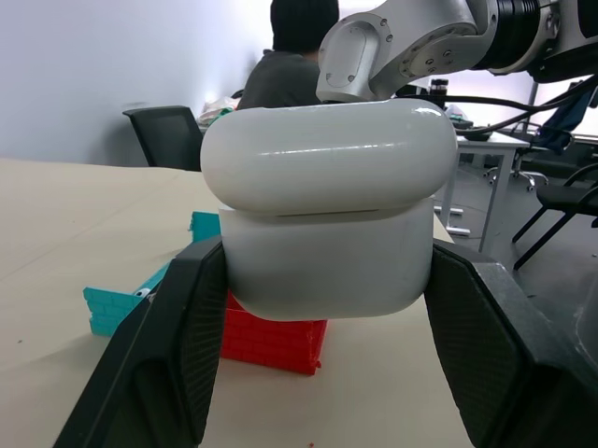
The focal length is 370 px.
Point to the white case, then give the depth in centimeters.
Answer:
[327,215], 8.1 centimeters

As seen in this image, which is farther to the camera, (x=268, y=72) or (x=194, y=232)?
(x=268, y=72)

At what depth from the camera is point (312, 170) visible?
0.243 feet

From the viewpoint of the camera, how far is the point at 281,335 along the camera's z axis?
0.675 feet

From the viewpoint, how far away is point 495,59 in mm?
278

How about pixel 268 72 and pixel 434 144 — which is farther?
pixel 268 72

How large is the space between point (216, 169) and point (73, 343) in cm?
21.4

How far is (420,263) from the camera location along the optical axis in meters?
0.086

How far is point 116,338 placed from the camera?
2.54 inches

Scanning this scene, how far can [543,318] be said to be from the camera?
61mm

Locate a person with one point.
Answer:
(300, 56)

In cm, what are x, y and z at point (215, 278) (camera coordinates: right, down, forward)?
(-1.8, 1.2, 8.3)

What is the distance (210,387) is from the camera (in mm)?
75

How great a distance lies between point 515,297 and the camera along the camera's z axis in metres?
0.065

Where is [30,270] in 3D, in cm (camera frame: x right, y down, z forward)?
(-23.6, 4.1, 32.2)

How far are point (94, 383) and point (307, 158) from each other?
55mm

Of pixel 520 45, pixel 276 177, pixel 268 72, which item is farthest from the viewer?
pixel 268 72

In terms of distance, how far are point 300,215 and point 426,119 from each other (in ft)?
0.110

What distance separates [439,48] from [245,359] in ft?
0.822
